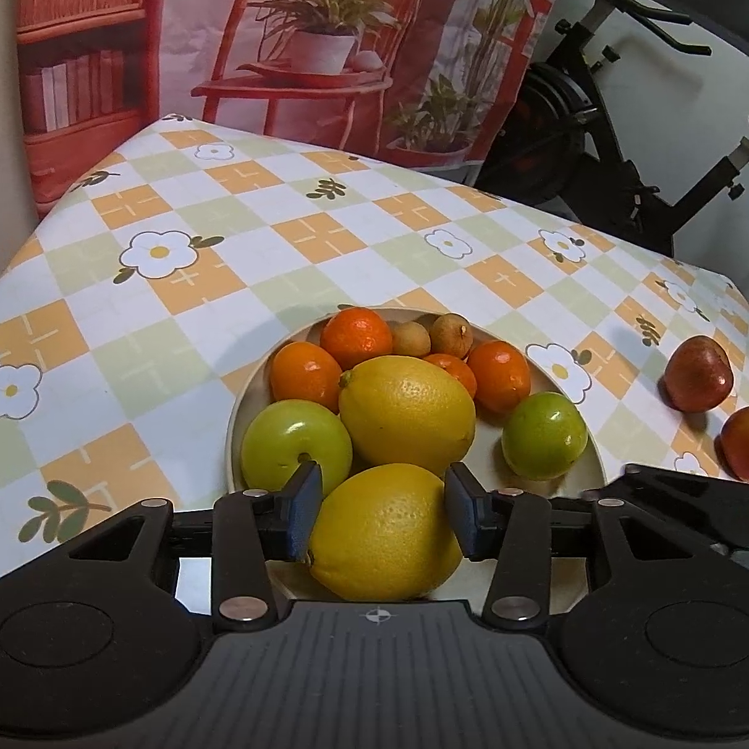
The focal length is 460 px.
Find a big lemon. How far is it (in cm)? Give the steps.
Position in the image: (404, 410)
Edges: (338, 402), (474, 424)
Size in the image = √((474 - 338)² + (424 - 402)²) = 138 px
True size ≈ 6.0 cm
Depth = focal length · true size / size in the image = 460 · 6.0 / 138 = 20.0 cm
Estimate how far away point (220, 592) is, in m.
0.064
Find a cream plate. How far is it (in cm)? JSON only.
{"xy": [469, 583], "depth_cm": 18.6}
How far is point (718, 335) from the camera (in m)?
0.443
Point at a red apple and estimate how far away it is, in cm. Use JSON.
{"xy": [699, 376], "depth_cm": 29.8}
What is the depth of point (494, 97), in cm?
110.1
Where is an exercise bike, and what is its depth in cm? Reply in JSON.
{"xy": [537, 159], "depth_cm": 127.0}
